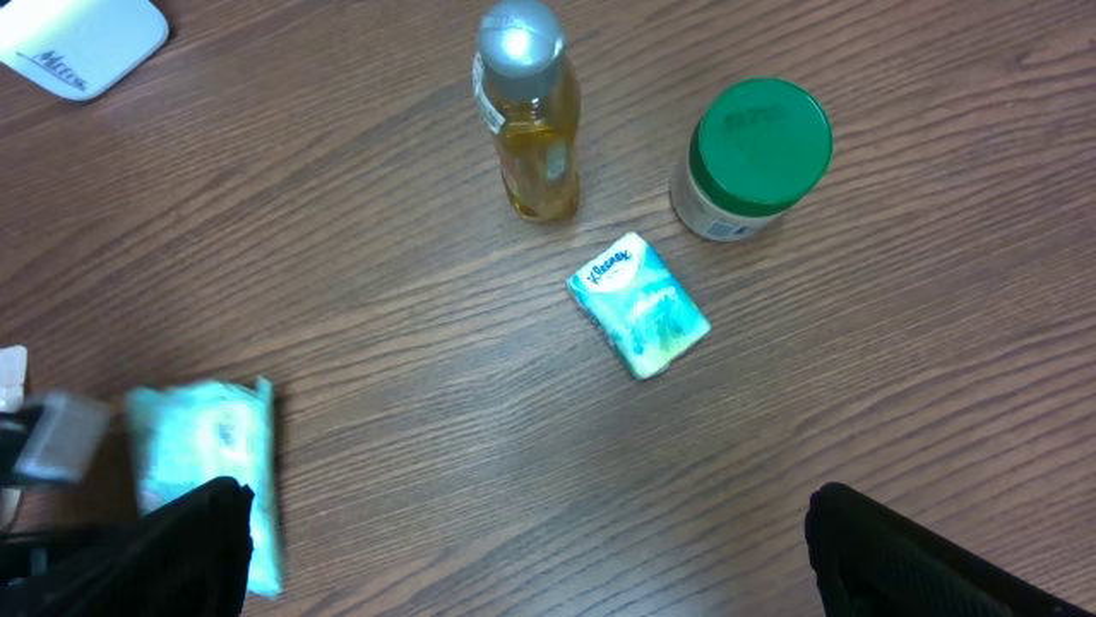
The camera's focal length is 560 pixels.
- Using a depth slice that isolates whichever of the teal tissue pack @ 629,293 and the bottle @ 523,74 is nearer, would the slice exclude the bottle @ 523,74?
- No.
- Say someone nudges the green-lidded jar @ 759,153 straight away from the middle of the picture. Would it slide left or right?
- Right.
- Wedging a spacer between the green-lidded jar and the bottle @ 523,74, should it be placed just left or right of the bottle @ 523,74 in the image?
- Right.
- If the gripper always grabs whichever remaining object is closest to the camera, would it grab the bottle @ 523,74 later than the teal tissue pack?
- No.
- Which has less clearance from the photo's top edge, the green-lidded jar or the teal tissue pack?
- The green-lidded jar.
